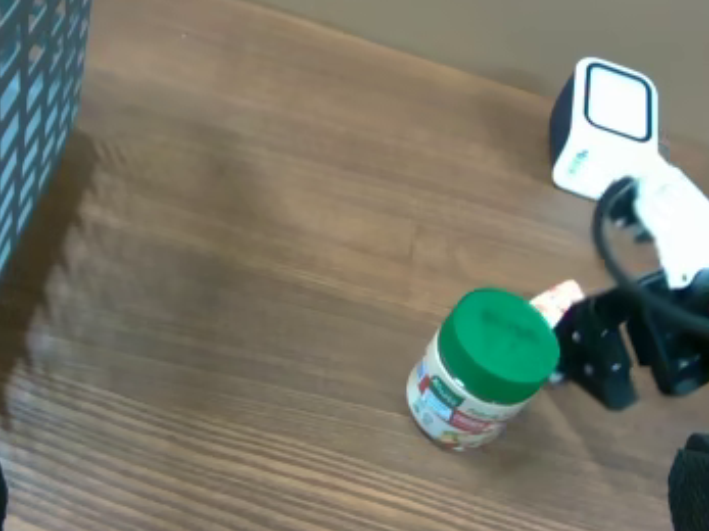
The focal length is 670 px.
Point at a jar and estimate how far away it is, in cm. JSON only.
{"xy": [487, 366], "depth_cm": 36.2}
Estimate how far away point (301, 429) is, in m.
0.398
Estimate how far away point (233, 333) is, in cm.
43.3
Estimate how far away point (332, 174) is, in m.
0.569
